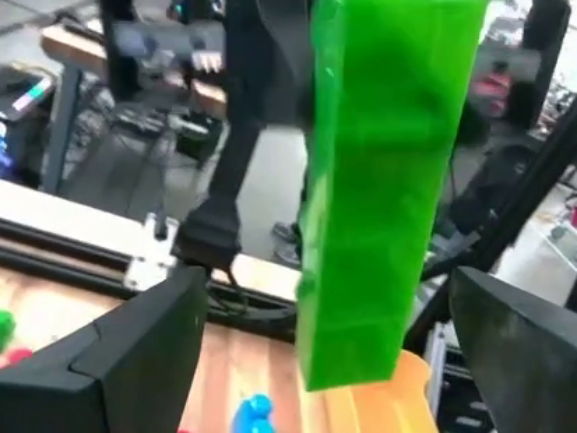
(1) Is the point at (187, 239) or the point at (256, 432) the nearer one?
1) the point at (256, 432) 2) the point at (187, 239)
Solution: 1) the point at (256, 432)
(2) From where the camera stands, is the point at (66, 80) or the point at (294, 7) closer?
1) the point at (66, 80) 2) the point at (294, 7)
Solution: 2) the point at (294, 7)
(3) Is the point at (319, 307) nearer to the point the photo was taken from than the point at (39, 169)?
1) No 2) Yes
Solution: 2) Yes
